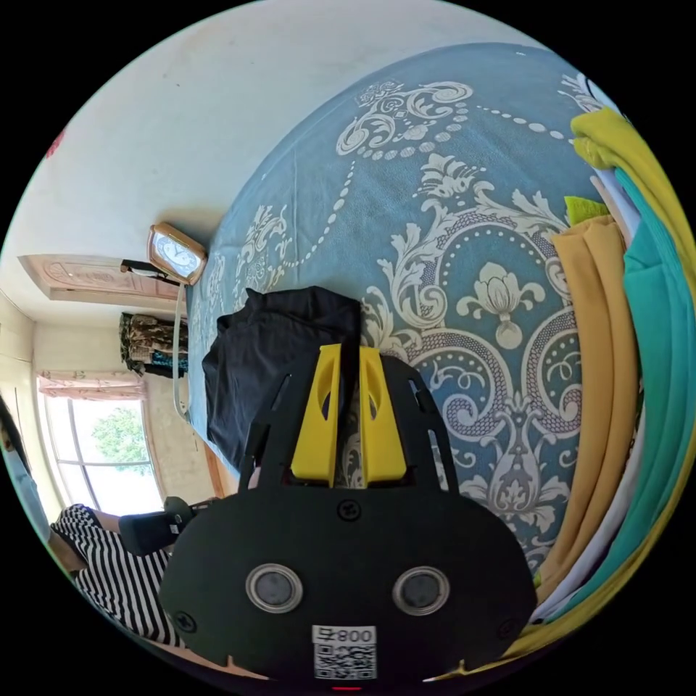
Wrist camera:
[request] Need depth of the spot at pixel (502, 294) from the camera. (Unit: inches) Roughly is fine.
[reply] Approximately 5 inches
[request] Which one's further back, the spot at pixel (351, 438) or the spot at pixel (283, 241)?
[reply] The spot at pixel (283, 241)
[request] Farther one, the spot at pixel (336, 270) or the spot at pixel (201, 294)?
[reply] The spot at pixel (201, 294)
